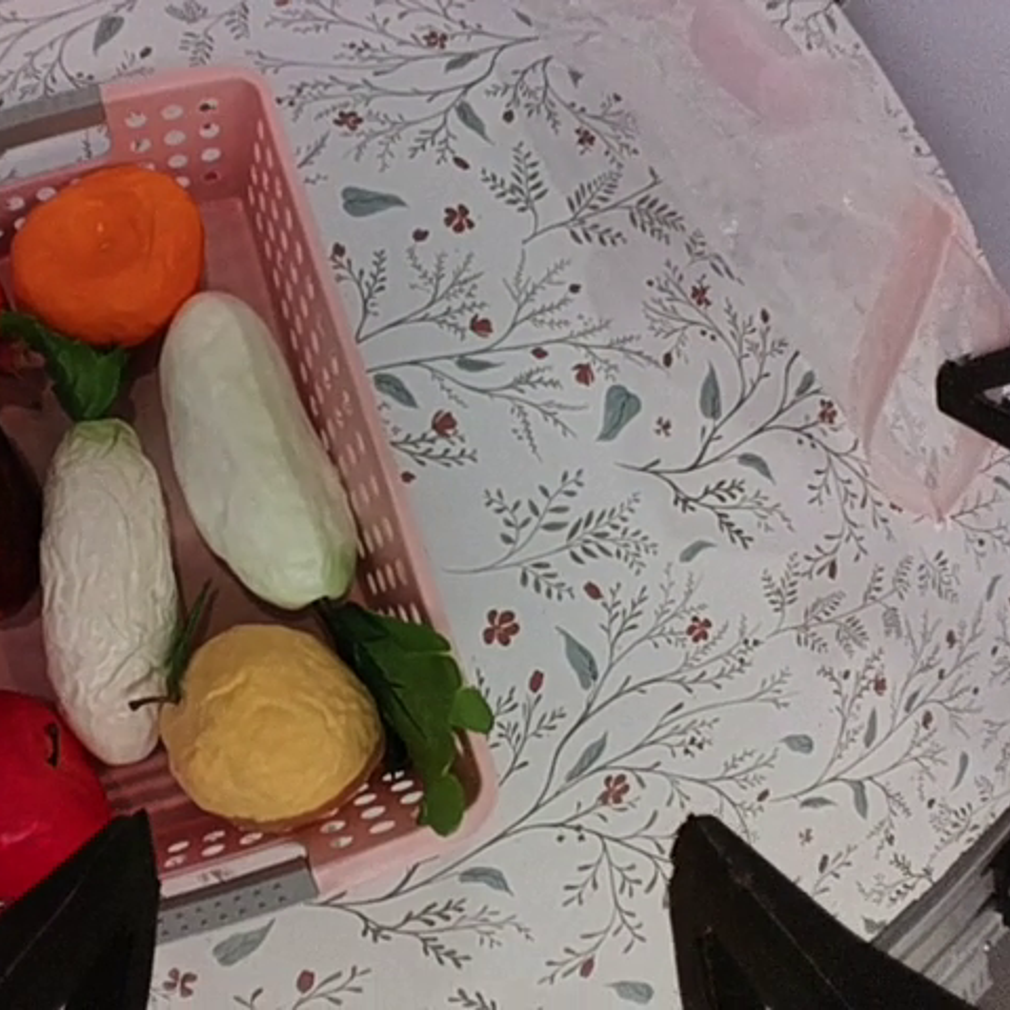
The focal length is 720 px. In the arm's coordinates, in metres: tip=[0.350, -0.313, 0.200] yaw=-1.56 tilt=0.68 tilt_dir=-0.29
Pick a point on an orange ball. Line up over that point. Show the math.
Orange ball: at (108, 257)
Going straight down, the gripper lands at: (321, 740)
Offset right in the picture ≈ -0.084 m
Offset up in the picture ≈ 0.168 m
Picture right, in the arm's axes = (cos(yaw), sin(yaw)) = (cos(-1.56), sin(-1.56)) = (0.011, -1.000)
Picture up, in the arm's axes = (-sin(yaw), cos(yaw)) = (1.000, 0.011)
Move = offset right * picture right + offset up * picture up = -0.084 * (0.011, -1.000) + 0.168 * (1.000, 0.011) = (0.167, 0.086) m
Goal = tip + move = (0.350, -0.313) + (0.167, 0.086) = (0.517, -0.227) m
Distance to move = sqrt(0.167^2 + 0.086^2) = 0.188 m
Lined up already (within 0.02 m)? 0.188 >= 0.02, so no
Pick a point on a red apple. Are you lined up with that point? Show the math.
Red apple: at (5, 790)
Going straight down, the gripper lands at: (321, 740)
Offset right in the picture ≈ -0.101 m
Offset up in the picture ≈ -0.021 m
Picture right, in the arm's axes = (cos(yaw), sin(yaw)) = (cos(-1.56), sin(-1.56)) = (0.011, -1.000)
Picture up, in the arm's axes = (-sin(yaw), cos(yaw)) = (1.000, 0.011)
Move = offset right * picture right + offset up * picture up = -0.101 * (0.011, -1.000) + (-0.021) * (1.000, 0.011) = (-0.022, 0.101) m
Goal = tip + move = (0.350, -0.313) + (-0.022, 0.101) = (0.328, -0.212) m
Distance to move = sqrt((-0.022)^2 + 0.101^2) = 0.103 m
Lined up (within 0.02 m)? 0.103 >= 0.02, so no
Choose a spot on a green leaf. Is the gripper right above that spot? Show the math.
Green leaf: at (85, 373)
Going straight down, the gripper lands at: (321, 740)
Offset right in the picture ≈ -0.090 m
Offset up in the picture ≈ 0.127 m
Picture right, in the arm's axes = (cos(yaw), sin(yaw)) = (cos(-1.56), sin(-1.56)) = (0.011, -1.000)
Picture up, in the arm's axes = (-sin(yaw), cos(yaw)) = (1.000, 0.011)
Move = offset right * picture right + offset up * picture up = -0.090 * (0.011, -1.000) + 0.127 * (1.000, 0.011) = (0.126, 0.091) m
Goal = tip + move = (0.350, -0.313) + (0.126, 0.091) = (0.476, -0.222) m
Distance to move = sqrt(0.126^2 + 0.091^2) = 0.155 m
Lined up (within 0.02 m)? 0.155 >= 0.02, so no
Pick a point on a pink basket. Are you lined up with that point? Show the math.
Pink basket: at (205, 127)
Going straight down, the gripper lands at: (321, 740)
Offset right in the picture ≈ -0.054 m
Offset up in the picture ≈ 0.228 m
Picture right, in the arm's axes = (cos(yaw), sin(yaw)) = (cos(-1.56), sin(-1.56)) = (0.011, -1.000)
Picture up, in the arm's axes = (-sin(yaw), cos(yaw)) = (1.000, 0.011)
Move = offset right * picture right + offset up * picture up = -0.054 * (0.011, -1.000) + 0.228 * (1.000, 0.011) = (0.227, 0.057) m
Goal = tip + move = (0.350, -0.313) + (0.227, 0.057) = (0.577, -0.256) m
Distance to move = sqrt(0.227^2 + 0.057^2) = 0.234 m
Lined up (within 0.02 m)? 0.234 >= 0.02, so no
